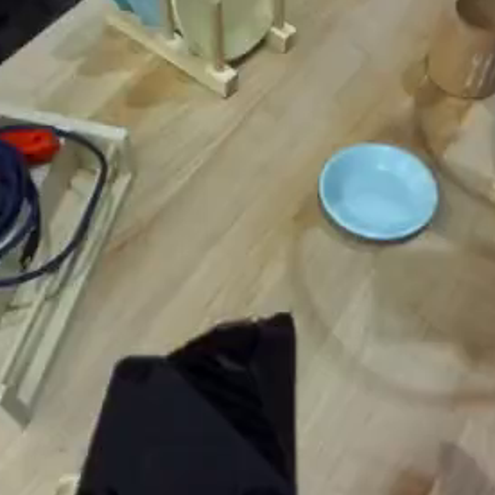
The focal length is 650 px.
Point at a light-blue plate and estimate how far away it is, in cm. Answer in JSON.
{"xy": [379, 192], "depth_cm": 44.2}
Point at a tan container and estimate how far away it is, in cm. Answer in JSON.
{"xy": [477, 45], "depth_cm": 45.8}
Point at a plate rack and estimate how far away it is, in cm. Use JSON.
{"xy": [199, 70], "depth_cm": 47.6}
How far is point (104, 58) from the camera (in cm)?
49.5
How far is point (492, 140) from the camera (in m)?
0.478
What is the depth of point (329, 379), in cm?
37.4
